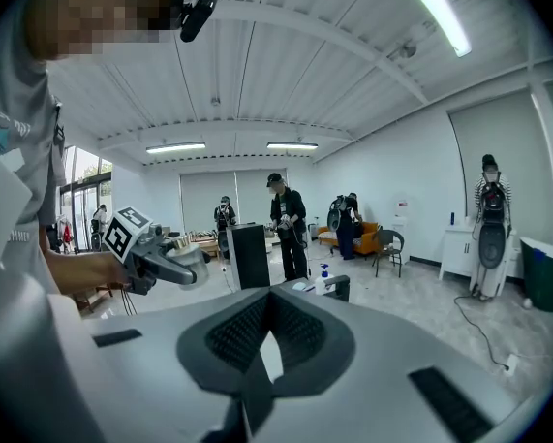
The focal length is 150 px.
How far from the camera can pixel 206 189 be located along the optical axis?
4.042 metres

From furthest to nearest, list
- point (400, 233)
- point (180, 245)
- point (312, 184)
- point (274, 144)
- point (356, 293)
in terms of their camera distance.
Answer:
point (312, 184) > point (274, 144) > point (400, 233) > point (356, 293) > point (180, 245)

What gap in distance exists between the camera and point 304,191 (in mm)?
4774

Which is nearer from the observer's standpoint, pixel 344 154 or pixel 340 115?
pixel 340 115

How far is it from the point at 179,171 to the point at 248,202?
7.484 feet

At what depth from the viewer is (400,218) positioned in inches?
84.71

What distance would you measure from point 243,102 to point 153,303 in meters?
3.242

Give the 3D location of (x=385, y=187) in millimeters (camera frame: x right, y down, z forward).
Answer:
(2224, -672, 2562)

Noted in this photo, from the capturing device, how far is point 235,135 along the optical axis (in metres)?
2.759

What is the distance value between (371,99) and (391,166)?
1306mm

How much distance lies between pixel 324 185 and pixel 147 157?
201.56 inches

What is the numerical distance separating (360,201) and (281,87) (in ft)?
9.446

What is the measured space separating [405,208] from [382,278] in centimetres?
127.8

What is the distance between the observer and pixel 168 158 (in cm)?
324.0

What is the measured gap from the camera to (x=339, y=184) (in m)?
3.824

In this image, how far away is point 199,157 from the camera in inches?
142.83

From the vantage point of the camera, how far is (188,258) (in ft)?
0.780

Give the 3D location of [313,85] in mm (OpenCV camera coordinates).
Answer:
(517, -1823, 1522)

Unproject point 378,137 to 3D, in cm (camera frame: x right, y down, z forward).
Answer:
(214.9, -174.5, 248.1)

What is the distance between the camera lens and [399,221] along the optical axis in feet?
7.080

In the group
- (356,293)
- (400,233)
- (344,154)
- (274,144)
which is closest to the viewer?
(356,293)

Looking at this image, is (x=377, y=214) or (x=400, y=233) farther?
(x=377, y=214)

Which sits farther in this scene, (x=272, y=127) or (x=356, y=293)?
(x=272, y=127)
